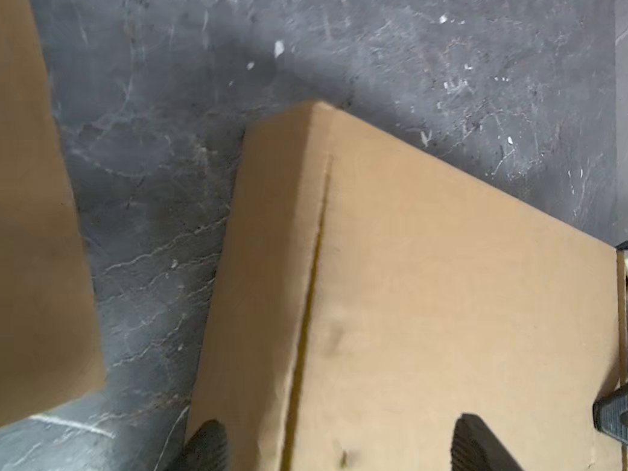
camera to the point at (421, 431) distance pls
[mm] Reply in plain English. The distance between the lens and the point at (421, 431) is 142 millimeters.
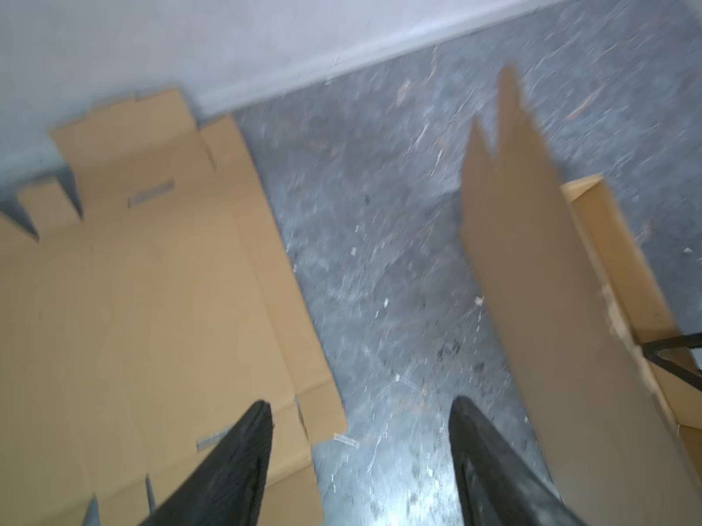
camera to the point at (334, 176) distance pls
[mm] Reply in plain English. The distance between the lens and the point at (334, 176) is 372 millimeters.
